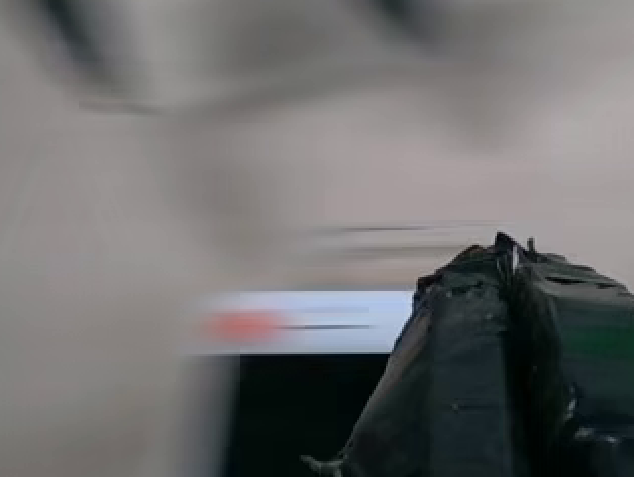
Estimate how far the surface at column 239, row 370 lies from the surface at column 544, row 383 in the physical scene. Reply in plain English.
About 12.6cm, straight-line.
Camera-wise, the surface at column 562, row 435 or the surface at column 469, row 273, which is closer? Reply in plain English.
That would be the surface at column 562, row 435.
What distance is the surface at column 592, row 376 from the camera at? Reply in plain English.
It's about 6.3cm away.
